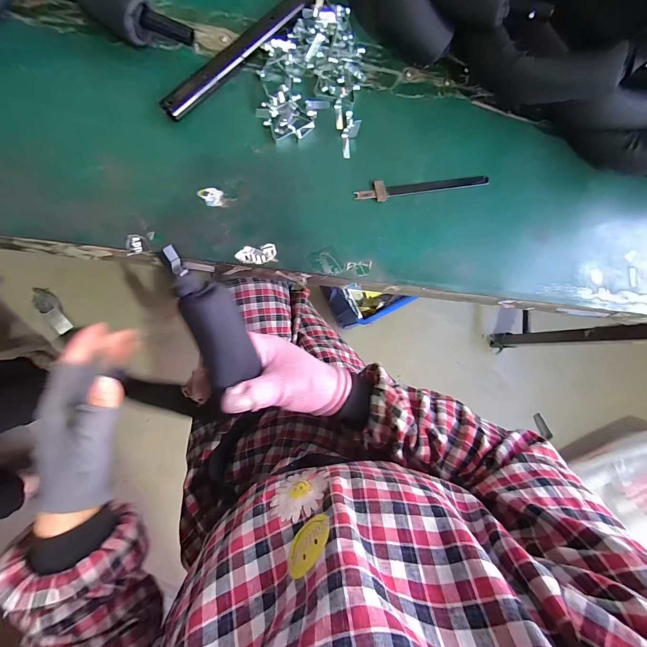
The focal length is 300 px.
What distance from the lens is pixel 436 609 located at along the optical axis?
16.7cm

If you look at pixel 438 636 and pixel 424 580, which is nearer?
pixel 438 636

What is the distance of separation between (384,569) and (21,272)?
1.237 meters

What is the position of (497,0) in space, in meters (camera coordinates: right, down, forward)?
(0.175, -0.325, 0.304)

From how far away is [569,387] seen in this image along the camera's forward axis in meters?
1.223

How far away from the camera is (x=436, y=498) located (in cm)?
22.6

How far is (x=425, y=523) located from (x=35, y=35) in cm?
59.6

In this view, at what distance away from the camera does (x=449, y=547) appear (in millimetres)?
190

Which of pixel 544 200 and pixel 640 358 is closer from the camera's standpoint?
pixel 544 200

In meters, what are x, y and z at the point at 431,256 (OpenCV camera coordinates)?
(0.132, -0.082, 0.369)

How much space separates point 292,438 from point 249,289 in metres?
0.216

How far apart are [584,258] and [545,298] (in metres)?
0.080

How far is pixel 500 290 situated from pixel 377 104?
27.6 cm

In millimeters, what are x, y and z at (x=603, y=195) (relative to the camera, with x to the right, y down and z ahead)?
(372, -169, 401)

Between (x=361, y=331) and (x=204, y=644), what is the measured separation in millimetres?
933

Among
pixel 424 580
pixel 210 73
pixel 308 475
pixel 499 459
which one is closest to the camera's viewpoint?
pixel 424 580

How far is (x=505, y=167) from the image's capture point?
38.9 centimetres

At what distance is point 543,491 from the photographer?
0.815 feet

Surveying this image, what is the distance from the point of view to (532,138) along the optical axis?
0.399m

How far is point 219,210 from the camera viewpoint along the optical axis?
334 mm

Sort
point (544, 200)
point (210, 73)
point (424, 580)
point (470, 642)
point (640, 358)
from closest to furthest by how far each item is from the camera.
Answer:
point (470, 642) → point (424, 580) → point (210, 73) → point (544, 200) → point (640, 358)

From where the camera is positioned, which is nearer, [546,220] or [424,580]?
[424,580]

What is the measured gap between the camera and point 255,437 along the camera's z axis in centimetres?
38.3
